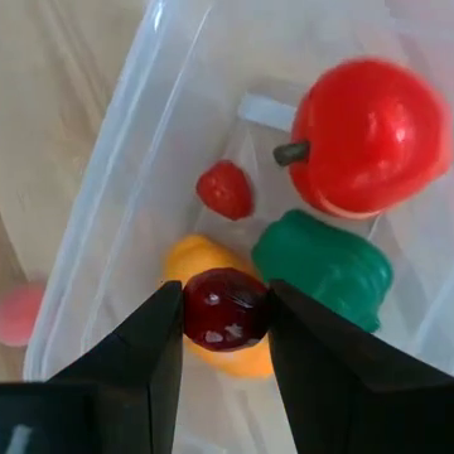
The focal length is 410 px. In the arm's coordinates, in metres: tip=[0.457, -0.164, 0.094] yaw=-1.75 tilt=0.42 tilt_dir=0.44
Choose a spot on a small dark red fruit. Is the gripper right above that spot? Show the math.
Small dark red fruit: at (223, 310)
Where the gripper would land: (230, 297)
Error right in the image ≈ 0.000 m
Error up in the image ≈ 0.000 m
Image right, in the arm's axes = (cos(yaw), sin(yaw)) = (cos(-1.75), sin(-1.75)) = (-0.178, -0.984)
Image up, in the arm's axes = (-sin(yaw), cos(yaw)) = (0.984, -0.178)
Move = error right × image right + error up × image up = 0.000 × (-0.178, -0.984) + 0.000 × (0.984, -0.178) = (0.000, 0.000) m
Goal = tip + move = (0.457, -0.164) + (0.000, 0.000) = (0.457, -0.164) m
Length of the move = √(0.000² + 0.000²) = 0.000 m
Lined up (within 0.02 m)? 0.000 < 0.02, so yes
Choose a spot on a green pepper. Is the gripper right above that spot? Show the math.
Green pepper: at (323, 262)
Where the gripper would land: (230, 297)
Error right in the image ≈ 0.026 m
Error up in the image ≈ 0.005 m
Image right, in the arm's axes = (cos(yaw), sin(yaw)) = (cos(-1.75), sin(-1.75)) = (-0.178, -0.984)
Image up, in the arm's axes = (-sin(yaw), cos(yaw)) = (0.984, -0.178)
Move = error right × image right + error up × image up = 0.026 × (-0.178, -0.984) + 0.005 × (0.984, -0.178) = (0.000, -0.026) m
Goal = tip + move = (0.457, -0.164) + (0.000, -0.026) = (0.457, -0.190) m
Length of the move = √(0.000² + (-0.026)²) = 0.026 m
Lined up (within 0.02 m)? 0.026 ≥ 0.02, so no
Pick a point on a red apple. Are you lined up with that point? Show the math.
Red apple: at (370, 136)
Where the gripper would land: (230, 297)
Error right in the image ≈ 0.040 m
Error up in the image ≈ 0.049 m
Image right, in the arm's axes = (cos(yaw), sin(yaw)) = (cos(-1.75), sin(-1.75)) = (-0.178, -0.984)
Image up, in the arm's axes = (-sin(yaw), cos(yaw)) = (0.984, -0.178)
Move = error right × image right + error up × image up = 0.040 × (-0.178, -0.984) + 0.049 × (0.984, -0.178) = (0.041, -0.048) m
Goal = tip + move = (0.457, -0.164) + (0.041, -0.048) = (0.498, -0.212) m
Length of the move = √(0.041² + (-0.048)²) = 0.063 m
Lined up (within 0.02 m)? 0.063 ≥ 0.02, so no
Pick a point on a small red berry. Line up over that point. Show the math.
Small red berry: at (223, 189)
Where the gripper would land: (230, 297)
Error right in the image ≈ -0.015 m
Error up in the image ≈ 0.035 m
Image right, in the arm's axes = (cos(yaw), sin(yaw)) = (cos(-1.75), sin(-1.75)) = (-0.178, -0.984)
Image up, in the arm's axes = (-sin(yaw), cos(yaw)) = (0.984, -0.178)
Move = error right × image right + error up × image up = -0.015 × (-0.178, -0.984) + 0.035 × (0.984, -0.178) = (0.037, 0.009) m
Goal = tip + move = (0.457, -0.164) + (0.037, 0.009) = (0.494, -0.155) m
Length of the move = √(0.037² + 0.009²) = 0.038 m
Lined up already (within 0.02 m)? 0.038 ≥ 0.02, so no
